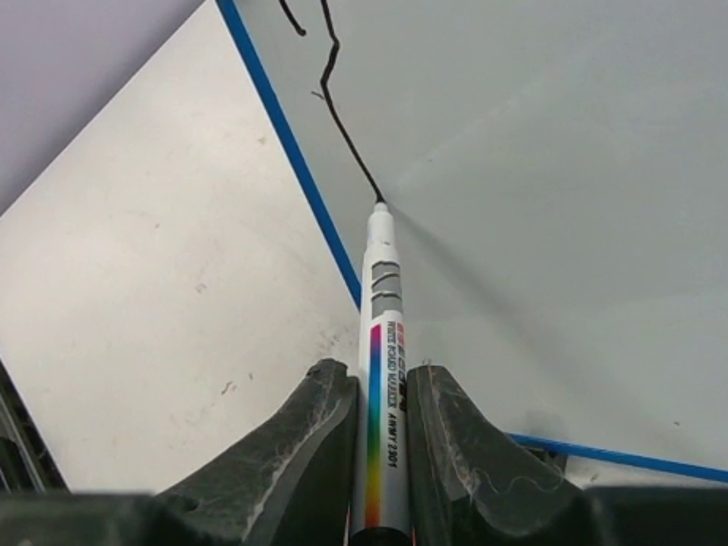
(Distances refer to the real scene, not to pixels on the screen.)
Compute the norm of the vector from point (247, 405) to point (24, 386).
201 mm
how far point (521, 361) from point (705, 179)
96 mm
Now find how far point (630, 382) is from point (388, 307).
110 mm
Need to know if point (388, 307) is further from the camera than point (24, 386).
No
